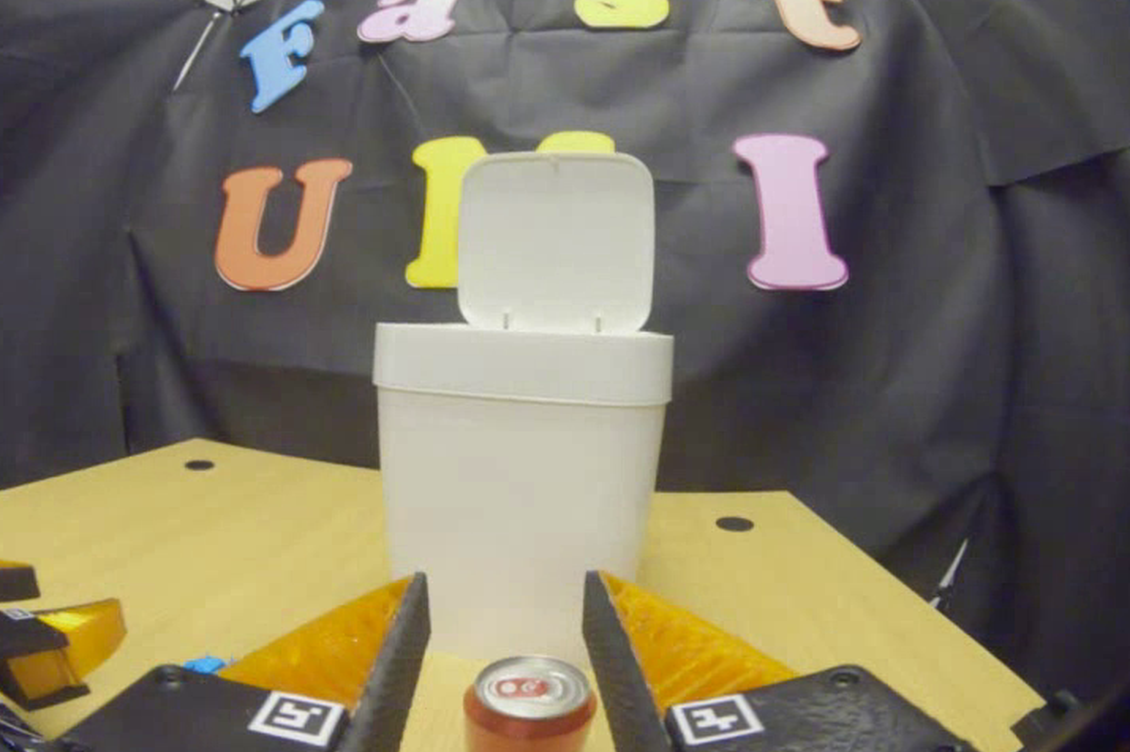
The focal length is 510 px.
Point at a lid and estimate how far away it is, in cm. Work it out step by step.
Location: (553, 206)
Edges: (459, 242), (653, 242)
Apparent span = 653 − 459 = 194 px
Actual span ≈ 18.7 cm
Distance from the camera = focal length × actual span ÷ apparent span = 510 × 18.7 ÷ 194 = 49.2 cm
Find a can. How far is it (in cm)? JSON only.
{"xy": [533, 692], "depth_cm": 19.3}
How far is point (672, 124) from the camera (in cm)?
74.6
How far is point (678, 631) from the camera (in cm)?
10.4
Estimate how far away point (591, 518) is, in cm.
30.3
